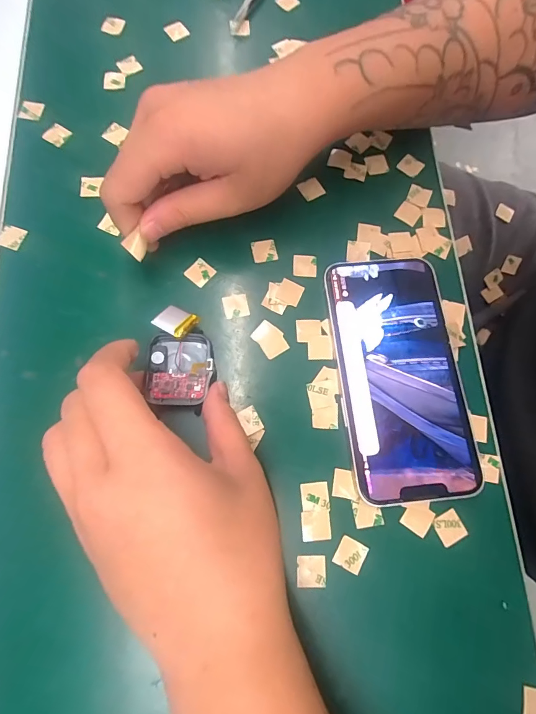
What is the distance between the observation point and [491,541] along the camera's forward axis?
0.21 metres

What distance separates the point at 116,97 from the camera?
28.3 centimetres

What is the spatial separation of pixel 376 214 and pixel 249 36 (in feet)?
0.61

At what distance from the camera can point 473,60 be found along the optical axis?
0.22 meters

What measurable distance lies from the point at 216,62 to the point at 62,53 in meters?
0.12

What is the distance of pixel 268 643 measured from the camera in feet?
0.48

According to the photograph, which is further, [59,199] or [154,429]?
[59,199]

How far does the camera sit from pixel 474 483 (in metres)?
0.21

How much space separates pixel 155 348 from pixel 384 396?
0.14 metres

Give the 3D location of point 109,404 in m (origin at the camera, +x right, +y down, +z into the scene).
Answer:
(-0.063, 0.019, 0.153)

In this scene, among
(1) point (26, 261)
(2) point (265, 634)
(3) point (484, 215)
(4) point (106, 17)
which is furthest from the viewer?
(3) point (484, 215)

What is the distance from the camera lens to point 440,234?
0.853 feet

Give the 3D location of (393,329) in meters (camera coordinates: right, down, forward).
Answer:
(0.076, -0.017, 0.233)

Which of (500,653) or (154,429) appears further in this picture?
(500,653)

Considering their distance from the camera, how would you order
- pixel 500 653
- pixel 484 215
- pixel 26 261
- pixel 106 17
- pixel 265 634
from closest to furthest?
pixel 265 634
pixel 500 653
pixel 26 261
pixel 106 17
pixel 484 215

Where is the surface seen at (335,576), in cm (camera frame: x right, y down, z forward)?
(3.6, 11.6, 20.4)

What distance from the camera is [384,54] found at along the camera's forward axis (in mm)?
208

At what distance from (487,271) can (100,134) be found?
34.2 centimetres

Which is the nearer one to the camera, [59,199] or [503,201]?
[59,199]

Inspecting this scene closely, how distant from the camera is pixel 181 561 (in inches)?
5.67

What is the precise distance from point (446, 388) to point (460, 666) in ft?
0.47

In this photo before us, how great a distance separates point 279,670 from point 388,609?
0.273ft

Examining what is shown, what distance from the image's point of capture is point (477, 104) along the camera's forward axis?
0.25 meters
